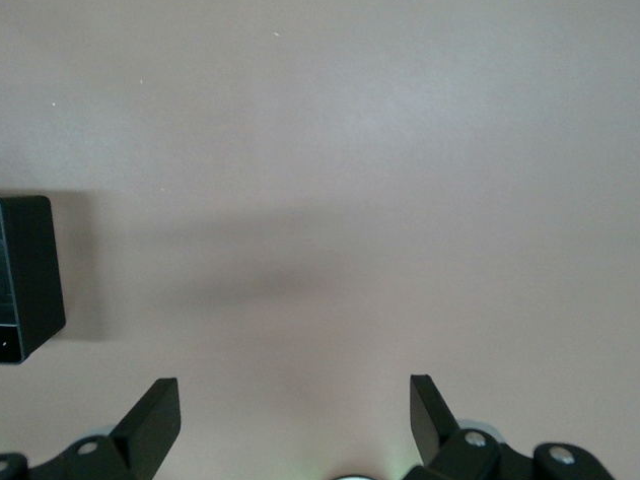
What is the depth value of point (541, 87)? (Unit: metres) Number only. 0.530
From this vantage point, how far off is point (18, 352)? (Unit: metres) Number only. 0.578
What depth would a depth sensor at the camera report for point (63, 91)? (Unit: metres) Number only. 0.575
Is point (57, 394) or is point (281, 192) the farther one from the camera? point (57, 394)
